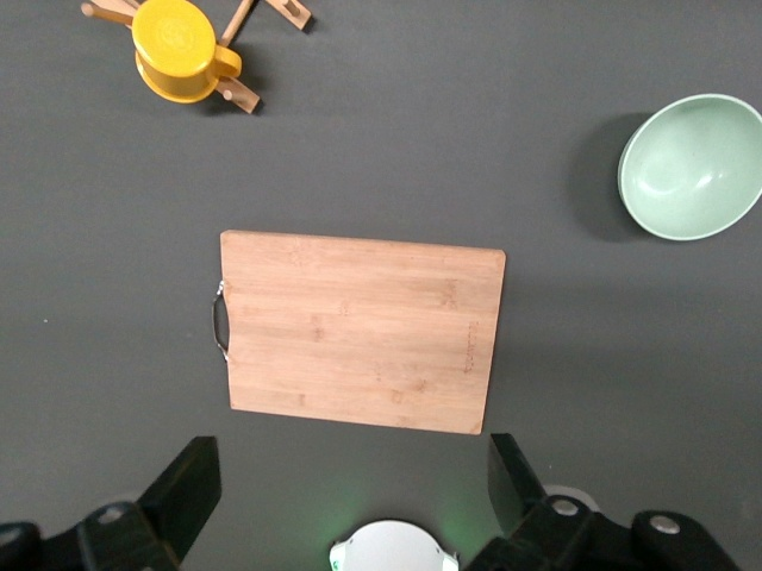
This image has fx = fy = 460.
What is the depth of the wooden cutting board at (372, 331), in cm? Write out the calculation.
Actual size ~ 32.3 cm
Edge pixels: (229, 318), (493, 342)
Size in the image = sqrt((493 - 229)**2 + (342 - 318)**2) = 265 px
Depth = focal length * actual size / size in the image = 460 * 32.3 / 265 = 56.1 cm
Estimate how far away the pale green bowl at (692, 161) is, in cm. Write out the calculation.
Actual size ~ 13.4 cm
Edge pixels: (689, 98), (689, 239)
Size in the image = 239 - 98 = 141 px
Depth = focal length * actual size / size in the image = 460 * 13.4 / 141 = 43.7 cm
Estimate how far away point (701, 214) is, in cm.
46.5
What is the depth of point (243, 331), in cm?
57.5
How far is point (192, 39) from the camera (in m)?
0.401
